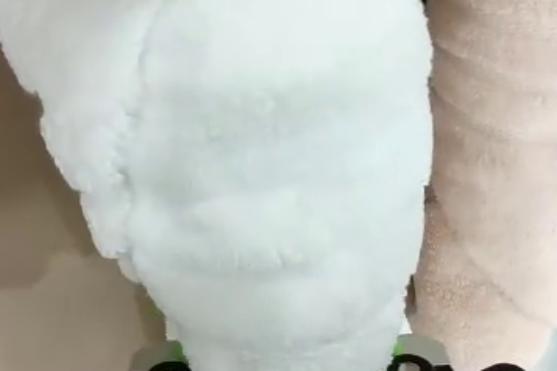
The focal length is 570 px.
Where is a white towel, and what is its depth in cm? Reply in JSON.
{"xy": [214, 33], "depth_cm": 7.1}
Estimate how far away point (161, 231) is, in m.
0.084
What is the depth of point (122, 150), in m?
0.078
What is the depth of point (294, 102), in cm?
7.7
